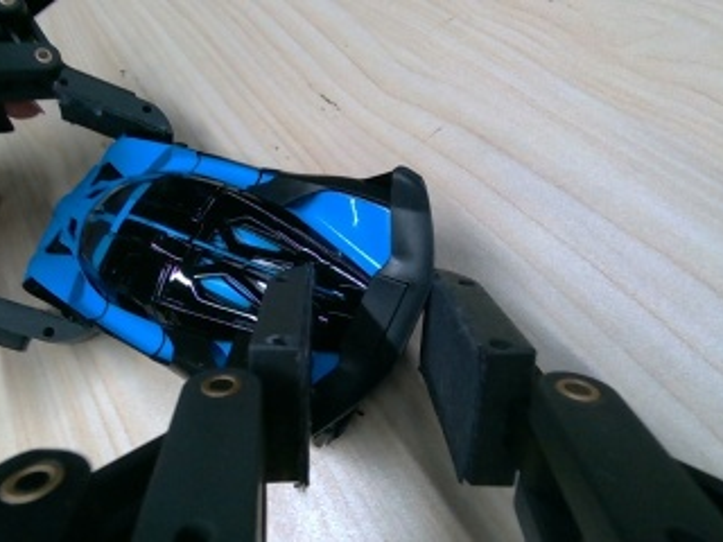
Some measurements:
The range from the camera to the surface at (604, 82) is 154 millimetres.
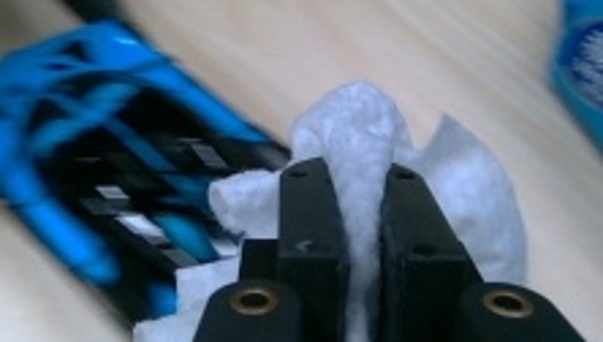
The range from the camera to the surface at (31, 213) is 153 millimetres.
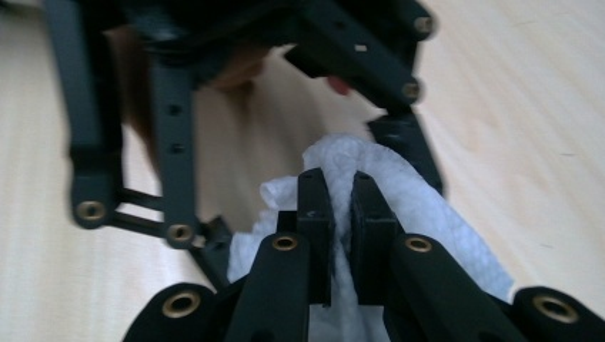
The range from the camera to the surface at (110, 258) is 127 millimetres.
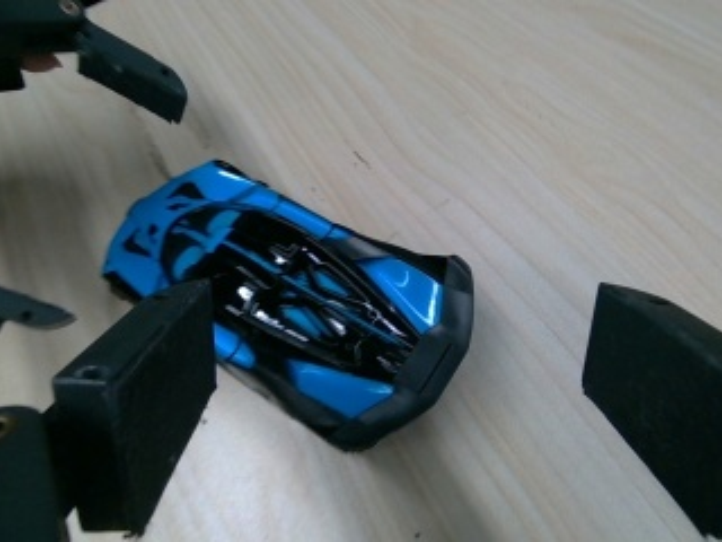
The range from the camera to the surface at (716, 362) is 69 millimetres.
